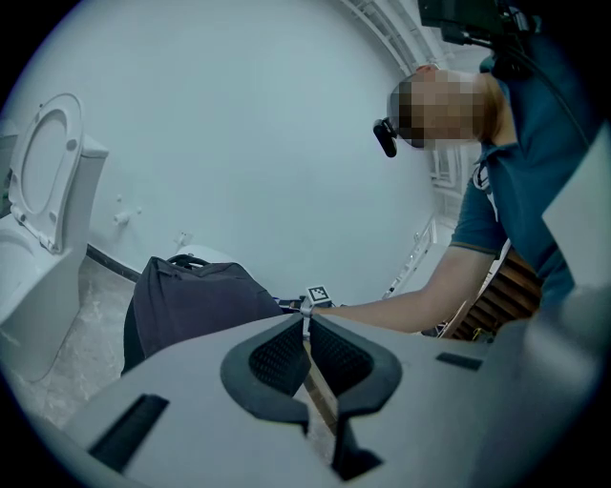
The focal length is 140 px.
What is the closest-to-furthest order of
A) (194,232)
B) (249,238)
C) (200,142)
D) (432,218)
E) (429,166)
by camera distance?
(200,142)
(194,232)
(249,238)
(429,166)
(432,218)

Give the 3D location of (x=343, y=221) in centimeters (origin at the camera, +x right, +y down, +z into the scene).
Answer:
(30.0, -19.2, 112.5)

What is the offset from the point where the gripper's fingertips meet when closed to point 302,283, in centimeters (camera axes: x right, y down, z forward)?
(-3.8, 27.1, 109.3)

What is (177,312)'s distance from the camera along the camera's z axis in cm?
16.7

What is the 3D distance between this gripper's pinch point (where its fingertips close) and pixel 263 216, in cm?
78.8

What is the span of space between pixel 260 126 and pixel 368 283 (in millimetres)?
1924

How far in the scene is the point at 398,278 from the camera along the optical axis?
9.398 feet

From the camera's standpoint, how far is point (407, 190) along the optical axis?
54.26 inches

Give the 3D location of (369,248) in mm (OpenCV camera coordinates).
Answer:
(675, 29, 1444)

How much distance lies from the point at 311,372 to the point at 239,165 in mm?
1380

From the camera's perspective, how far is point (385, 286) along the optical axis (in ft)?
6.79

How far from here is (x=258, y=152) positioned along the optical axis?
2.160 feet

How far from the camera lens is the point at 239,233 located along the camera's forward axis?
0.79m

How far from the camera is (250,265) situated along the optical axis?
909mm

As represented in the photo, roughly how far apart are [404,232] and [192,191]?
85.55 inches

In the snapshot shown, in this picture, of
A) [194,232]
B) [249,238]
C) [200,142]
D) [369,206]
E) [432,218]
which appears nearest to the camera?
[200,142]

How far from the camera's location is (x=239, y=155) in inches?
24.59

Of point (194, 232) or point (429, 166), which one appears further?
point (429, 166)

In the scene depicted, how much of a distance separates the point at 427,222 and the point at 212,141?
286.7 cm

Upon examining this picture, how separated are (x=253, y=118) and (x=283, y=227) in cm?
64.2

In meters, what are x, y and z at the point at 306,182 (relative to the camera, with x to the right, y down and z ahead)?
(0.008, -0.395, 0.858)

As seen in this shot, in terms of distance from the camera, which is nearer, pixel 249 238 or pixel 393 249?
pixel 249 238

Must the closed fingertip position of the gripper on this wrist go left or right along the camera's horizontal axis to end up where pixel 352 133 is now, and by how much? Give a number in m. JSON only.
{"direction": "right", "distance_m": 0.324}

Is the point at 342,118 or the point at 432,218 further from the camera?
the point at 432,218

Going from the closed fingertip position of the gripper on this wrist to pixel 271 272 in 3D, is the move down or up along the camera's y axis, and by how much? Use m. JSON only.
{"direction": "down", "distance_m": 0.139}

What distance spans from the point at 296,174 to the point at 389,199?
39.80 inches

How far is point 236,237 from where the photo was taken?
0.79 meters
